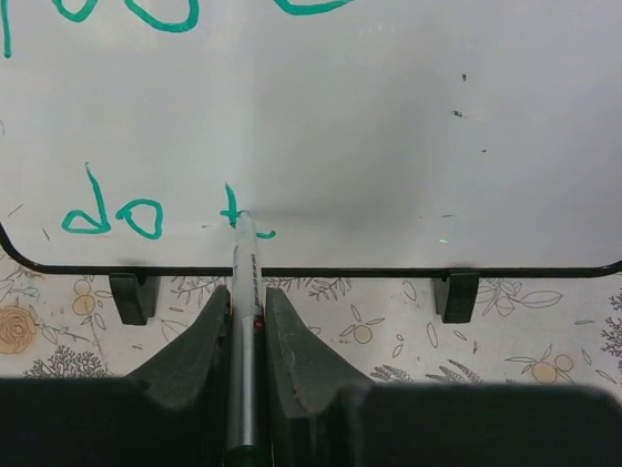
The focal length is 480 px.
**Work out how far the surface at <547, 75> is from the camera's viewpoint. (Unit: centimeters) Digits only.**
17.9

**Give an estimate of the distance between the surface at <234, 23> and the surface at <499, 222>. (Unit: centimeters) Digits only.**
13.6

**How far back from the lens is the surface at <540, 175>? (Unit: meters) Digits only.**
0.203

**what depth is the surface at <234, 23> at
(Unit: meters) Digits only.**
0.164

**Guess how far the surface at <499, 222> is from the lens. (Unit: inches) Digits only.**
8.5

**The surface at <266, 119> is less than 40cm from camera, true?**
yep

